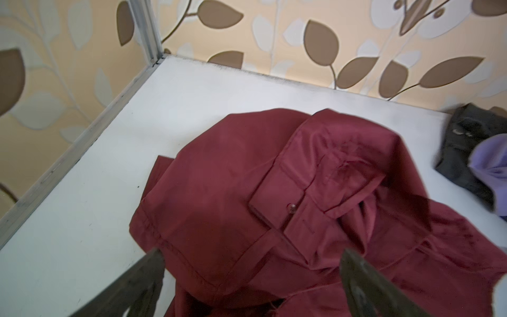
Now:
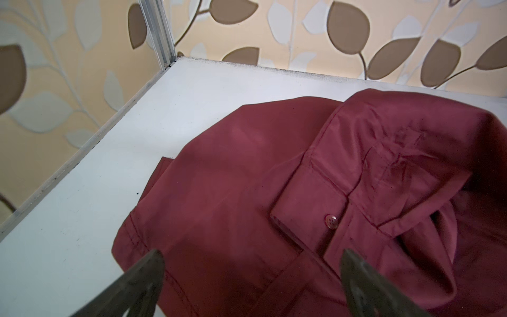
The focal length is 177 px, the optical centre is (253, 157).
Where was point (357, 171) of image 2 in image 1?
[313, 172]
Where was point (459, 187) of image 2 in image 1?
[376, 185]
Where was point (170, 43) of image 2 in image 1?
[157, 40]
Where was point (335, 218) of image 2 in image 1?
[294, 206]
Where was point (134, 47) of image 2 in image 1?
[122, 44]
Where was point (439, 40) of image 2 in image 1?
[392, 61]
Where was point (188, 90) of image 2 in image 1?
[177, 91]
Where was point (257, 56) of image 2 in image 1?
[241, 60]
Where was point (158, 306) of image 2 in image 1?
[165, 269]
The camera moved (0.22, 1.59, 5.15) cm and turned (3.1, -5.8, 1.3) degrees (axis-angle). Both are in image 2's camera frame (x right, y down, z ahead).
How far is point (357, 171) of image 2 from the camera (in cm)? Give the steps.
In image 1: (313, 172)
Lens distortion: small
With the camera's turn undone = (313, 172) rotated by (-3.1, 5.8, -1.3) degrees = (335, 181)
Disparity in x = 335 − 357 = -22 px
Pixels from centre = 335 − 253 = 82 px
Depth = (focal length × move right − pixels from centre × move ahead) / disparity = (177 × 0.22 − 82 × 5.15) / (-22) = (38.94 − 422.3) / (-22) = -383.36 / (-22) = 17.4 cm
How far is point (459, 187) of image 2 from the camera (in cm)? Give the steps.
In image 1: (376, 185)
Lens distortion: small
With the camera's turn undone = (376, 185) rotated by (-3.1, 5.8, -1.3) degrees = (407, 194)
Disparity in x = 407 − 459 = -52 px
Pixels from centre = 407 − 253 = 154 px
Depth = (focal length × move right − pixels from centre × move ahead) / disparity = (177 × 0.22 − 154 × 5.15) / (-52) = (38.94 − 793.1) / (-52) = -754.16 / (-52) = 14.5 cm
